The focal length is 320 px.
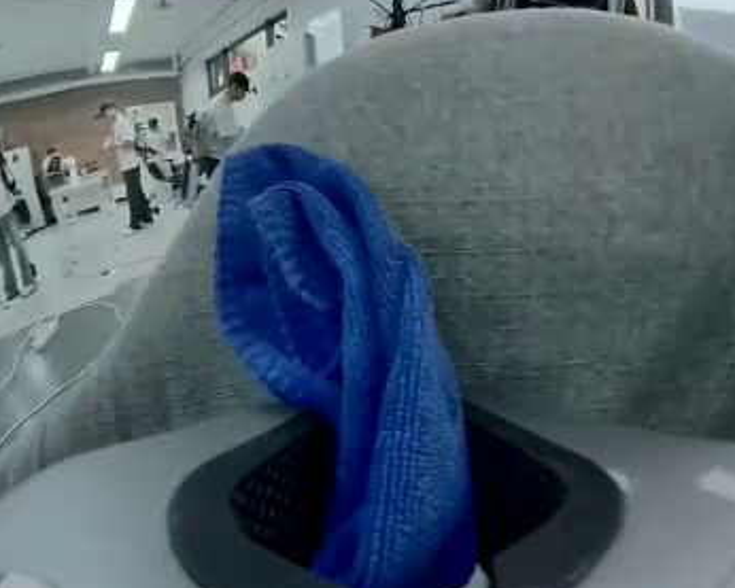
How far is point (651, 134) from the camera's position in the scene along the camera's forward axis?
8.0cm

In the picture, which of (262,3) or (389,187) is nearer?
(389,187)

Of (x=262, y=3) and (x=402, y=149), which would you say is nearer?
(x=402, y=149)

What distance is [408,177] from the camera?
10.5cm

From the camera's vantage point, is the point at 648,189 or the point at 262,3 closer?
the point at 648,189

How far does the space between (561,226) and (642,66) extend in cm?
7.3

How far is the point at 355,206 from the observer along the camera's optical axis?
3.54 inches

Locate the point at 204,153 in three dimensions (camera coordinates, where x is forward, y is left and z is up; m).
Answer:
(2.407, 1.396, 1.136)

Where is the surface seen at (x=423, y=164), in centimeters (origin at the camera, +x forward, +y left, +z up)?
(10.3, -1.9, 4.4)

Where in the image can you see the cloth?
(340, 338)

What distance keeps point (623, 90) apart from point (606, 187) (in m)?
0.039

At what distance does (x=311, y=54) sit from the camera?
2.248m

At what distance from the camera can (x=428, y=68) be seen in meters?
0.096

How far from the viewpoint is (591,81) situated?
0.270ft

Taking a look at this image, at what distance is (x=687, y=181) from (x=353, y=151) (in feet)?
0.411

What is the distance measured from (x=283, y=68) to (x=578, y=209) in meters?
3.206

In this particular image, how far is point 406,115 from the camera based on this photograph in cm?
10.1

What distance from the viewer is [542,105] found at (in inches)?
3.49
